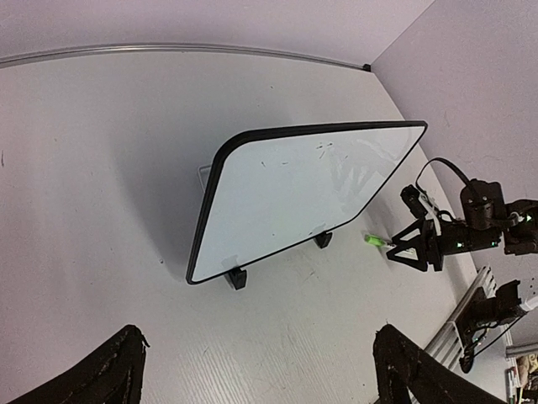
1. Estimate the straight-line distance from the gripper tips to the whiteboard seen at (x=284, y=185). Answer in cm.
Around 15.7 cm, I'd say.
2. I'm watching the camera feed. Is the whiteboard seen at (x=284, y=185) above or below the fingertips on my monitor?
The whiteboard seen at (x=284, y=185) appears above the fingertips in the image.
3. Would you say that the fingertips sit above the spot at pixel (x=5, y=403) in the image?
Yes.
